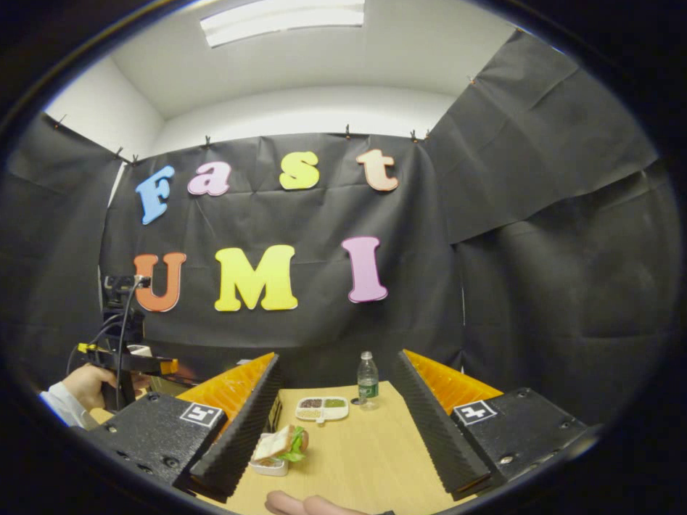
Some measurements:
So how far away from us is the spot at (224, 183) in this picture in cm? No need to be exact. -> around 99 cm
Distance, the spot at (215, 141) to the spot at (313, 238) in cm? No need to be exact. -> around 92 cm
i need the depth for the spot at (215, 141)
Give it in cm. No need to be exact. -> around 106 cm
